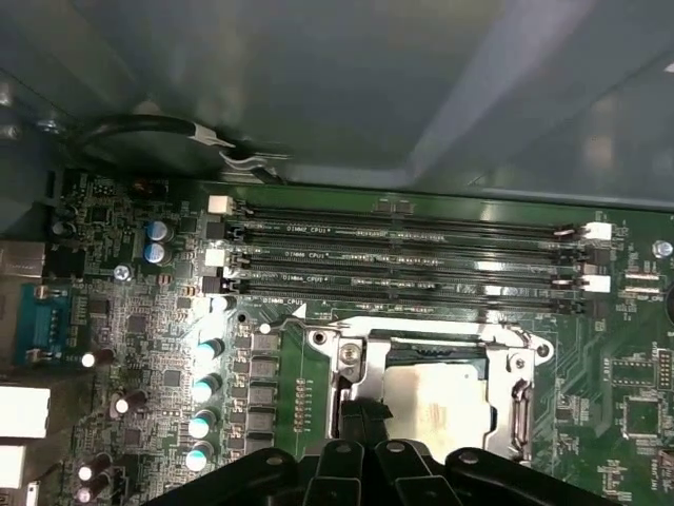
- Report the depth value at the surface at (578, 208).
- It's about 7.0 in away.
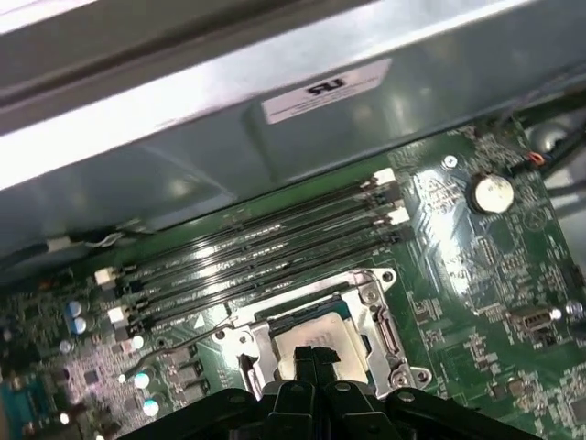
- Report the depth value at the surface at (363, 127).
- It's about 5.3 in away.
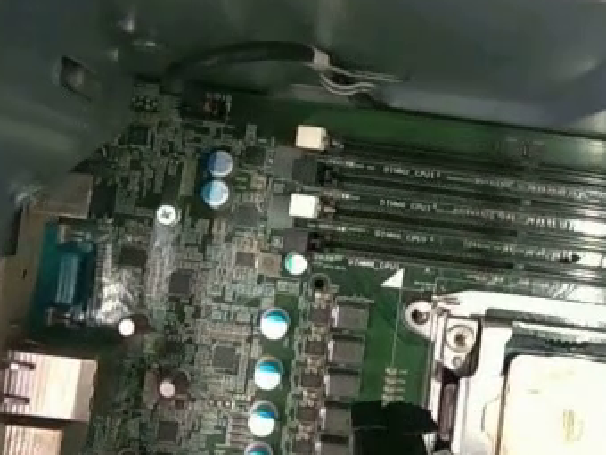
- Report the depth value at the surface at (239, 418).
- It's about 8.9 in away.
